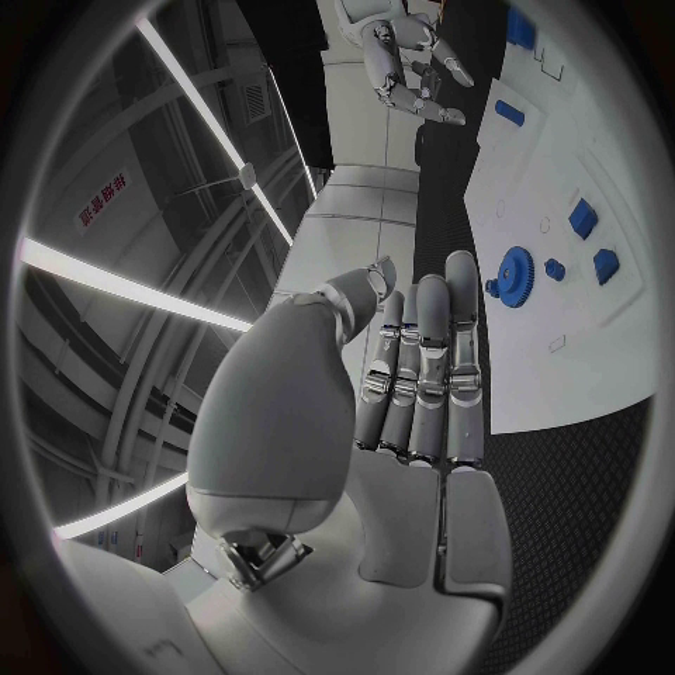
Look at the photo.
I need the actual distance from the point at (176, 322) to the point at (197, 260), not the on-screen one.
61 centimetres
Please report the distance between the lens and the point at (308, 266).
163 centimetres
The point at (176, 322) — depth?
168 centimetres
Which has more distance from the camera: the point at (197, 260) or the point at (374, 130)?
The point at (197, 260)
Between the point at (431, 224) and the point at (308, 266), how far is it?
120 centimetres
Camera-to-point at (301, 277) range?
159 centimetres
